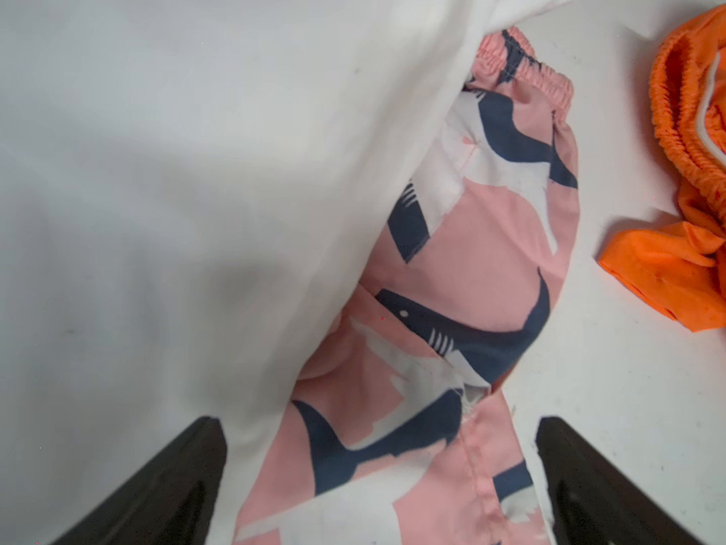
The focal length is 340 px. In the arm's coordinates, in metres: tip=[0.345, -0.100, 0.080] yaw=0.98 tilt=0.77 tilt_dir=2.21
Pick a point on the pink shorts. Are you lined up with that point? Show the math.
Pink shorts: at (470, 237)
Spot straight below the gripper: (348, 401)
Gap right in the picture ≈ 0.052 m
Gap up in the picture ≈ 0.065 m
Picture right, in the arm's axes = (cos(yaw), sin(yaw)) = (cos(0.98), sin(0.98)) = (0.557, 0.830)
Picture up, in the arm's axes = (-sin(yaw), cos(yaw)) = (-0.830, 0.557)
Move = gap right · picture right + gap up · picture up = 0.052 · (0.557, 0.830) + 0.065 · (-0.830, 0.557) = (-0.025, 0.079) m
Goal = tip + move = (0.345, -0.100) + (-0.025, 0.079) = (0.320, -0.021) m
Length of the move = √((-0.025)² + 0.079²) = 0.083 m
Lined up (within 0.02 m)? 0.083 ≥ 0.02, so no
